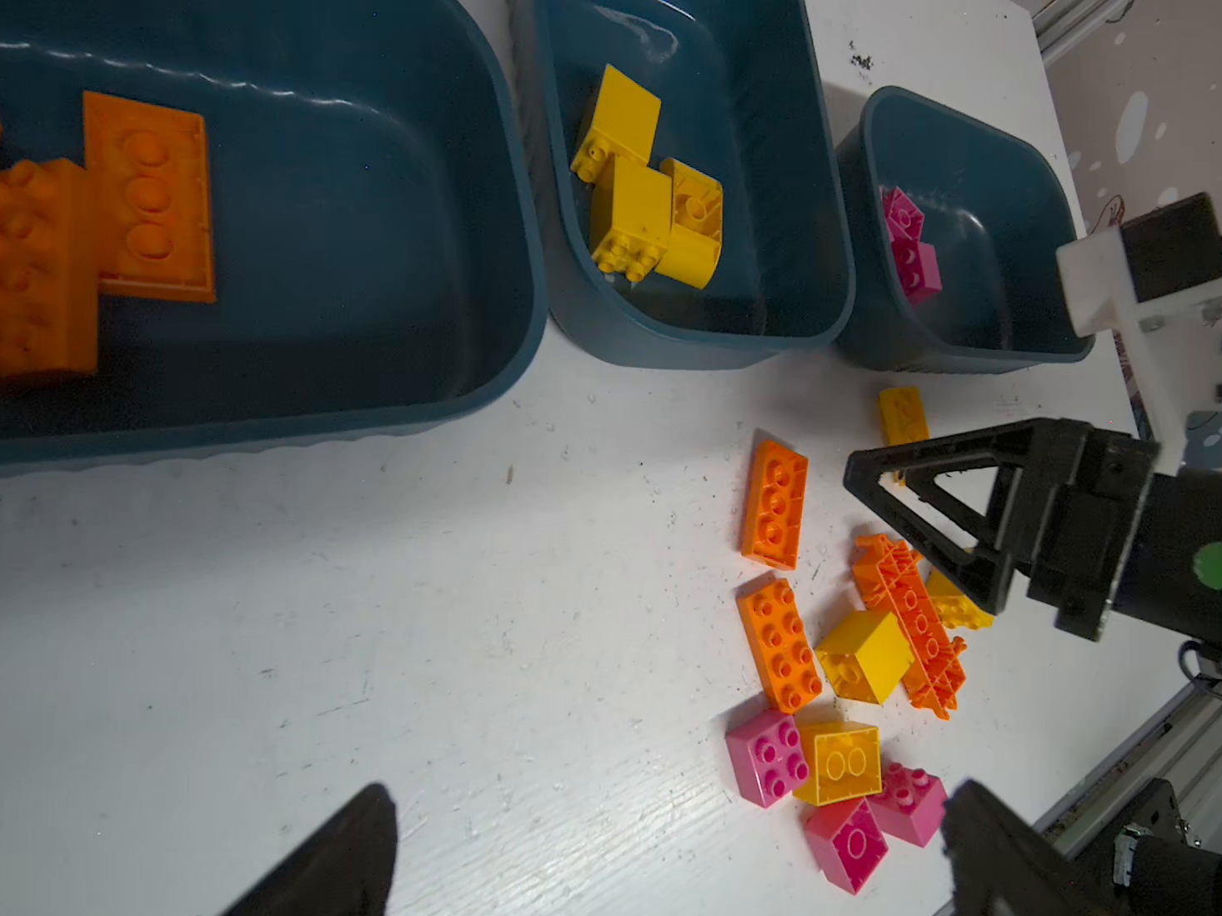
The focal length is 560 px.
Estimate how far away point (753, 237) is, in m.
0.345
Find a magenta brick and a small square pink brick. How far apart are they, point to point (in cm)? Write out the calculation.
Magenta brick: pixel (914, 255), depth ≈ 39.0 cm
Small square pink brick: pixel (764, 744), depth ≈ 27.5 cm
Difference across the image ≈ 29.5 cm
Depth difference = 39.0 - 27.5 = 11.5 cm
Total distance = sqrt(difference across the image^2 + depth difference^2) = sqrt(29.5^2 + 11.5^2) = 31.7 cm
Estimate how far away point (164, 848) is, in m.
0.181
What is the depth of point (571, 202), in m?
0.217
